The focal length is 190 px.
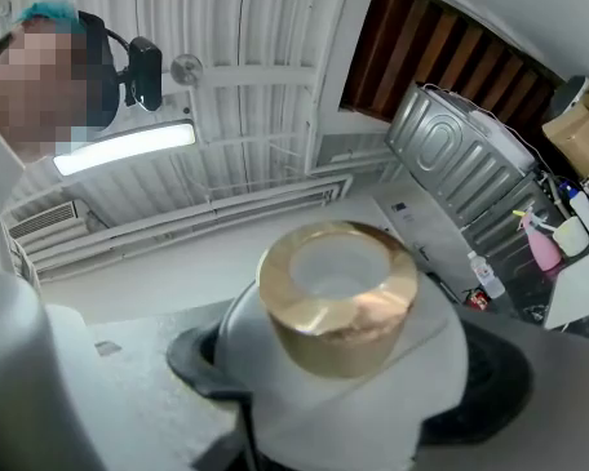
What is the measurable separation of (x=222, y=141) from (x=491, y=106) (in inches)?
107.38

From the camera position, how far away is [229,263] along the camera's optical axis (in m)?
2.303

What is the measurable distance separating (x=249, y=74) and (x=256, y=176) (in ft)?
4.100

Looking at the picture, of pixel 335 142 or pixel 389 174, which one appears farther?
pixel 389 174

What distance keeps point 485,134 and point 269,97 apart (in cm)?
173.5

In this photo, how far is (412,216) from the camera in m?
2.734

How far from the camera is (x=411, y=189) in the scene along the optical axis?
304.3 cm

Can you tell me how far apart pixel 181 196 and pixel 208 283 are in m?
1.027

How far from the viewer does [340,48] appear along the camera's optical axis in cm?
108.0

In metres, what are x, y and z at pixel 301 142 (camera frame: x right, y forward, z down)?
(0.050, 2.128, -1.076)

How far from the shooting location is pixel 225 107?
153.3 cm

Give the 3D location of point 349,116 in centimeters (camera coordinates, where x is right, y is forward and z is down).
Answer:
(52.1, 171.0, -121.7)

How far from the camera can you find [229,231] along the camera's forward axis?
8.195 feet

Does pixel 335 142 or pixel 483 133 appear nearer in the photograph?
pixel 483 133

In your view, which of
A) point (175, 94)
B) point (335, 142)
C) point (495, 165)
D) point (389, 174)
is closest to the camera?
point (495, 165)

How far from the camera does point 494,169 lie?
586 millimetres

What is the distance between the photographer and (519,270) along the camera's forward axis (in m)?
0.584

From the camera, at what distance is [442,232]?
256.0cm

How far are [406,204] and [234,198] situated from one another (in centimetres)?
261.1

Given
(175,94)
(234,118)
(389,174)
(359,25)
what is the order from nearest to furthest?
(359,25) < (175,94) < (234,118) < (389,174)

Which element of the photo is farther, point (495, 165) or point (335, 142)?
point (335, 142)

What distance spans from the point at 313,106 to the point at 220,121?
34.41 inches

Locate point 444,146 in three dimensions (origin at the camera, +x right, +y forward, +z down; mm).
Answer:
(820, 796, -483)
